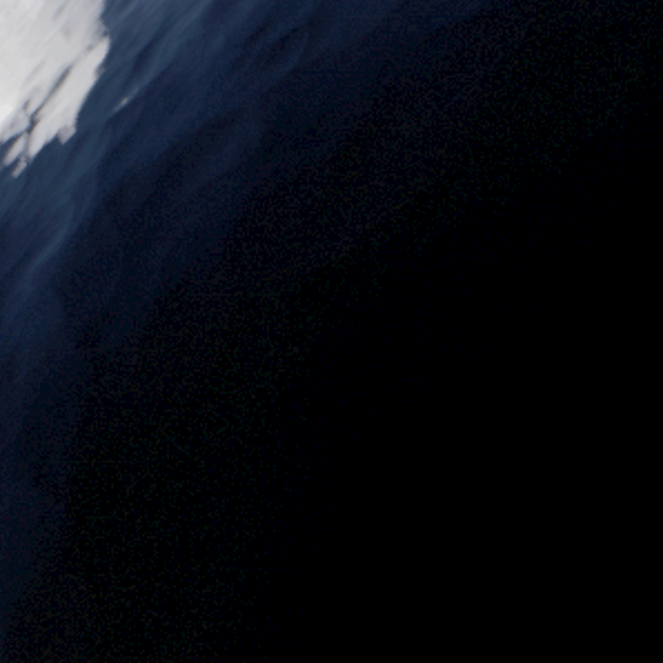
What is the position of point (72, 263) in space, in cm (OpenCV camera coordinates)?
(-1107, -291, 2914)

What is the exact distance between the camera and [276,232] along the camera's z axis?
22.3 metres

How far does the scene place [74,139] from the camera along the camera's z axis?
3625 centimetres

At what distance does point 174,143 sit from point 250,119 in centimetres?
437

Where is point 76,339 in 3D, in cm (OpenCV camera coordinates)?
(-963, 27, 2584)

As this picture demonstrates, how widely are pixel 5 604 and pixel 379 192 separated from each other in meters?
16.5

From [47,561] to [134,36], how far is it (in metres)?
29.9

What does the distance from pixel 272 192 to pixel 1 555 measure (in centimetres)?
1467

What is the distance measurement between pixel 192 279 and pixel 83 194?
11.8m

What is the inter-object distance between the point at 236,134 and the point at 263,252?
276 inches

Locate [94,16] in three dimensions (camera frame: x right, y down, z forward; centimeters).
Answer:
(-1570, -2081, 4511)

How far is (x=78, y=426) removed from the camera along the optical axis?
23.0 meters

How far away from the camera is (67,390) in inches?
962

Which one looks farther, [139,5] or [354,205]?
[139,5]

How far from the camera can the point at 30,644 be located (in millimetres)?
19063

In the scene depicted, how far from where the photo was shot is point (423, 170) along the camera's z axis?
20035 millimetres

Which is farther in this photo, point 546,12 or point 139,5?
point 139,5

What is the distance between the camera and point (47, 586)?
19.8 m

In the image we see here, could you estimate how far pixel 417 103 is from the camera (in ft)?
71.1

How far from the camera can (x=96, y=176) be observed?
105ft

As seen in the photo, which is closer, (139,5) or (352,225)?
(352,225)
